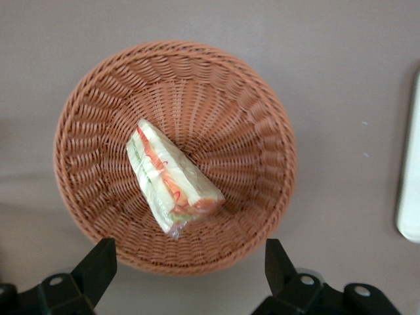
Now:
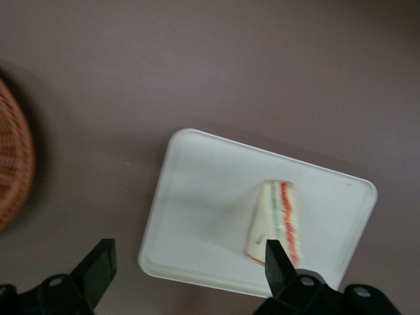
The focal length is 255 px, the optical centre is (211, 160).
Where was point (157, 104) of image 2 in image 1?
[390, 39]
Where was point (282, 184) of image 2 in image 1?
out of view
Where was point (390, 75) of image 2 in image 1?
out of view
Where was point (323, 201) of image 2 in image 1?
out of view
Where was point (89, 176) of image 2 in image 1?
[325, 151]
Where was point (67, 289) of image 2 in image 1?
on the gripper
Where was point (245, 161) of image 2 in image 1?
out of view
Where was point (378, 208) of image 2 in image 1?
out of view
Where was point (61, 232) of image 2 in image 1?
[304, 220]
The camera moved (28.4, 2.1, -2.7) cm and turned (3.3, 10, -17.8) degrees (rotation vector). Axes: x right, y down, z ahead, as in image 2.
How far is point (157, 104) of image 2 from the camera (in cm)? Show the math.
Same point in image 1: (390, 39)
Lens distortion: small
Corrected for the turn = (390, 39) rotated by (-3.3, -10, 17.8) degrees = (350, 114)
Parallax in x = 350 - 157 = 193 px
Pixels from centre = 350 - 211 = 139 px
Depth = (focal length × move right - pixels from centre × move ahead) / parallax = (255 × 28.4 - 139 × (-2.7)) / 193 = (7242 - (-375.3)) / 193 = 7617.3 / 193 = 39.5 cm
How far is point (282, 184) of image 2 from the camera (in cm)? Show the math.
Same point in image 1: out of view, so can't triangulate
Depth by eye ≈ 43.4 cm
